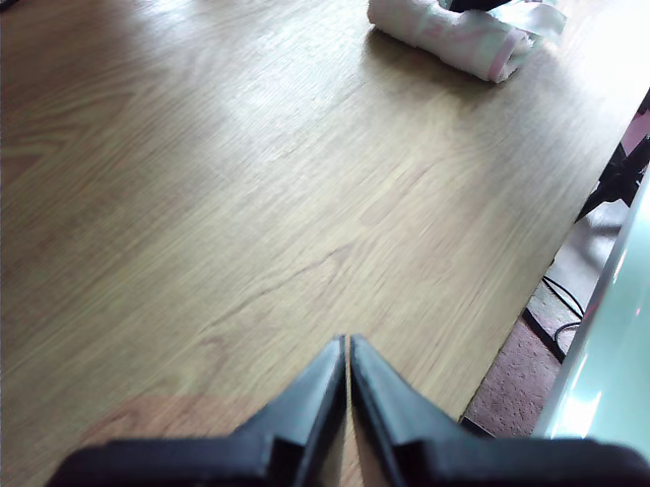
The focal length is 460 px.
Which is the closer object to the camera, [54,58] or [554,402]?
[554,402]

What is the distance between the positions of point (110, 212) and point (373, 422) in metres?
0.215

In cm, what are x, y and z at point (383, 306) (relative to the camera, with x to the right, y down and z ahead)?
(2.7, 3.0, 24.0)

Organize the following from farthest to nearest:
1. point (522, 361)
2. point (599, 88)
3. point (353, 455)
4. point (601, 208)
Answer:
point (601, 208) → point (522, 361) → point (599, 88) → point (353, 455)

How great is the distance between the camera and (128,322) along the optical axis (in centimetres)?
21.9

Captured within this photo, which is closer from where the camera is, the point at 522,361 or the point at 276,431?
the point at 276,431

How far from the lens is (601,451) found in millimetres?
55

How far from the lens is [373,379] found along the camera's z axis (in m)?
0.102

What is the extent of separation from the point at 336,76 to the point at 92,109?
17.0cm

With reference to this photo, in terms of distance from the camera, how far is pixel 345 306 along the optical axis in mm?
238

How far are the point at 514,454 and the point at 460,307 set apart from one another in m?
0.198

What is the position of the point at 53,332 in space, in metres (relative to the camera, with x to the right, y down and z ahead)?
(-0.128, 0.038, 0.212)

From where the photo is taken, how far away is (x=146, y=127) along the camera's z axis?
0.293 m

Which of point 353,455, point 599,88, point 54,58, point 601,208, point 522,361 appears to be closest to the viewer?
point 353,455

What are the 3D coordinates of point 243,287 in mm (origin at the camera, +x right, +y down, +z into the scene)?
(-46, 20, 237)

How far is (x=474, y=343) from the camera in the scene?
0.235m

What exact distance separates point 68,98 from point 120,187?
0.086 meters

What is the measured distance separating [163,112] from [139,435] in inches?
7.99

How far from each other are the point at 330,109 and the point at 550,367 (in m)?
0.934

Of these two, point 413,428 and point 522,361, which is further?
point 522,361

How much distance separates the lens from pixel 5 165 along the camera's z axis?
0.860ft

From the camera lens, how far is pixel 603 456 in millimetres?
54

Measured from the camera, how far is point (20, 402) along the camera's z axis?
0.194 m
